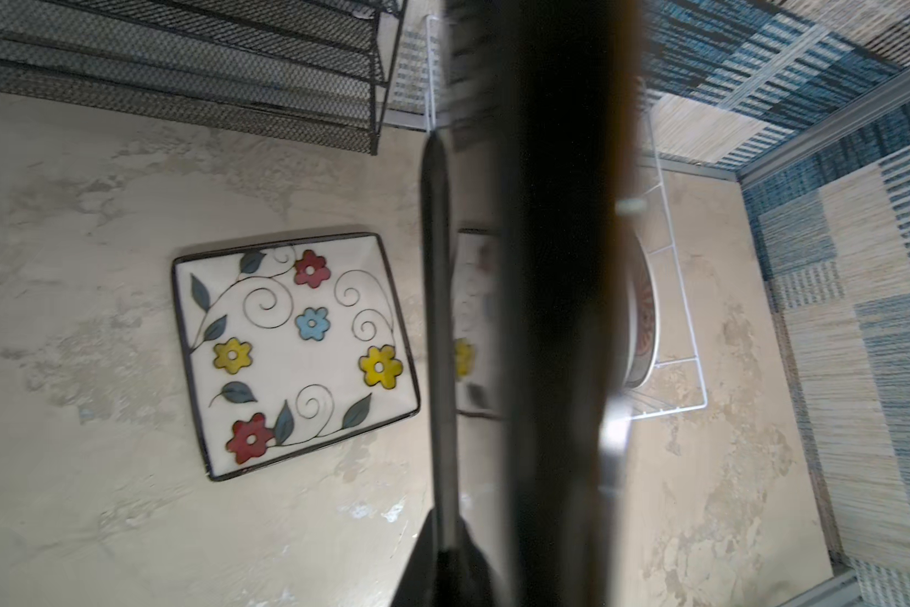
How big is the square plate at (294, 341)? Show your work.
Actual size ≈ 21.1 cm
Opposite edges: (275, 242), (315, 448)
Size in the image = √((315 - 275)² + (448 - 242)²) = 210 px
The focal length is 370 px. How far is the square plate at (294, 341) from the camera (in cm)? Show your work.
Depth = focal length × actual size / size in the image = 370 × 21.1 / 210 = 37.2 cm
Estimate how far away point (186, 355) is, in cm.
35.5
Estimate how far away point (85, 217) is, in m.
0.364
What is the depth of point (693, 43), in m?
0.496
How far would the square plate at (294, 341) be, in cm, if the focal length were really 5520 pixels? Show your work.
Depth = focal length × actual size / size in the image = 5520 × 21.1 / 210 = 554.6 cm
